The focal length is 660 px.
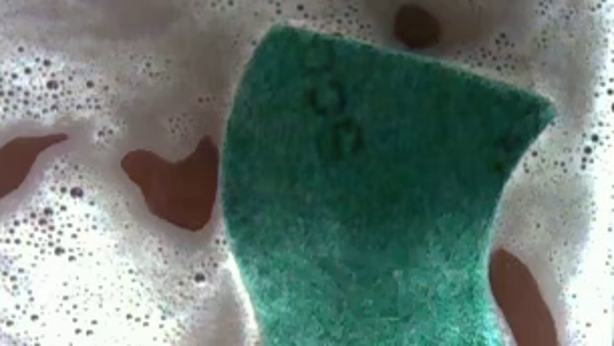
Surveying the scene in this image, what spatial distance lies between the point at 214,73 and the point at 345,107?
0.129 ft

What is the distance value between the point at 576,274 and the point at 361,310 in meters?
0.060

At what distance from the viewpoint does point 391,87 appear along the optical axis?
0.451 feet

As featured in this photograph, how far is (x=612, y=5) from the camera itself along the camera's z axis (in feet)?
0.520

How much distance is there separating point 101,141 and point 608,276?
5.07 inches

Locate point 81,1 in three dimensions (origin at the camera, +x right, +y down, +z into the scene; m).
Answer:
(-0.050, -0.039, 0.165)

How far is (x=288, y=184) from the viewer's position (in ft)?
0.465

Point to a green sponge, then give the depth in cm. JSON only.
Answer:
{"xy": [375, 326], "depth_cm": 14.1}

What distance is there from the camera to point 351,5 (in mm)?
162

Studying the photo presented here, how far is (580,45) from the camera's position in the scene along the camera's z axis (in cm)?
15.9

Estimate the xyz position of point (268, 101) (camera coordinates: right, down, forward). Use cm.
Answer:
(-0.7, -1.5, 14.2)

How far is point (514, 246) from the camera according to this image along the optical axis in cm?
15.9

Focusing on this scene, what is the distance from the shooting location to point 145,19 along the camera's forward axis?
0.164 meters

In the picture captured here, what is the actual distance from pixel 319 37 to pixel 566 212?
0.076 meters

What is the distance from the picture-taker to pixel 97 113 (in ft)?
0.537
